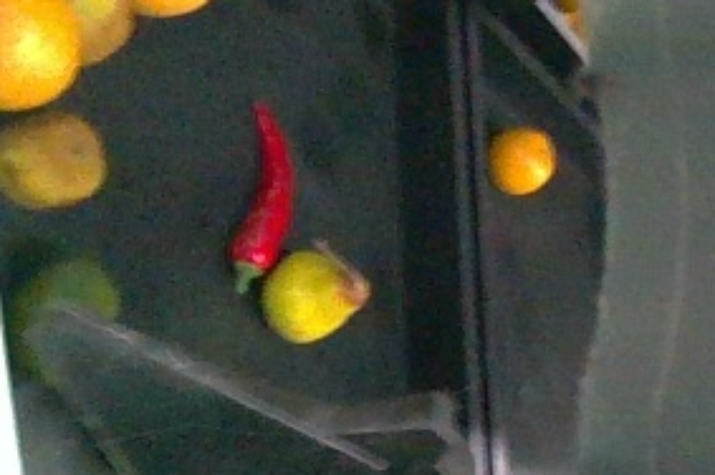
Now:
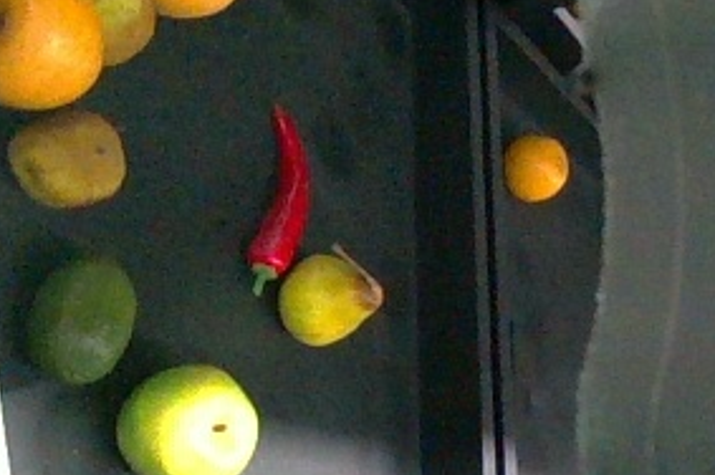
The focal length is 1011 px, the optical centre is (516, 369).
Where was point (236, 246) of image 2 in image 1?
[218, 244]
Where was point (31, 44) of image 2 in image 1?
[6, 44]
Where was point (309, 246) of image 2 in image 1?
[293, 243]
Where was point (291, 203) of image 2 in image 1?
[274, 200]
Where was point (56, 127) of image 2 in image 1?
[32, 128]
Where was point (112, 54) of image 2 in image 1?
[88, 54]
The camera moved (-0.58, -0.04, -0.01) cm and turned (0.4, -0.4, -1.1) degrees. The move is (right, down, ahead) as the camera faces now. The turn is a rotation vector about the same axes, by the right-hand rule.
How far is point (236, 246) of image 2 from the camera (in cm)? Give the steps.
In image 1: (218, 244)
Lens distortion: small
Without the rotation = (218, 244) rotated by (-0.4, 0.4, 1.1) degrees = (228, 246)
Shift in x = 228 - 236 = -8 px, too small to triangulate
Depth: about 73.3 cm
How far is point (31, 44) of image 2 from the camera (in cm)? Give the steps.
In image 1: (6, 44)
Lens distortion: small
Without the rotation = (6, 44) rotated by (-0.4, 0.4, 1.1) degrees = (22, 43)
Shift in x = 22 - 31 = -9 px, too small to triangulate
Depth: about 52.7 cm
